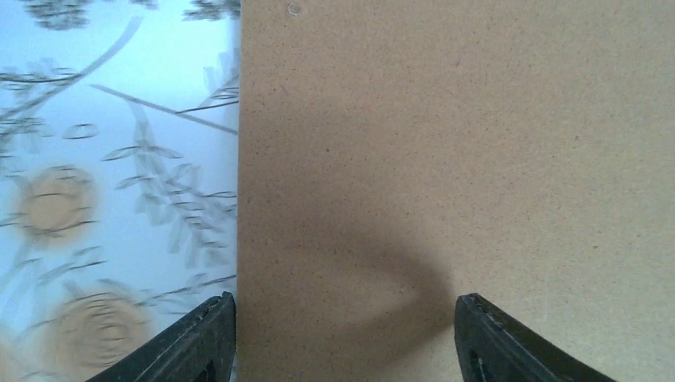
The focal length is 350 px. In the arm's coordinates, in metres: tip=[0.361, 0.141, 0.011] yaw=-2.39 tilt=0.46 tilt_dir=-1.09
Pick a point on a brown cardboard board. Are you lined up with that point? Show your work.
Brown cardboard board: pixel (454, 158)
Where the gripper would land: (344, 311)
Error right in the picture: about 0.032 m
Error up in the picture: about 0.044 m
Picture right, in the arm's axes = (cos(yaw), sin(yaw)) = (cos(-2.39), sin(-2.39)) = (-0.731, -0.683)
Picture up, in the arm's axes = (-sin(yaw), cos(yaw)) = (0.683, -0.731)
Move = error right * picture right + error up * picture up = 0.032 * (-0.731, -0.683) + 0.044 * (0.683, -0.731) = (0.007, -0.054) m
New position = tip + move = (0.361, 0.141) + (0.007, -0.054) = (0.368, 0.087) m
Distance to move = sqrt(0.007^2 + (-0.054)^2) = 0.054 m
Lined up (within 0.02 m)? 0.054 >= 0.02, so no
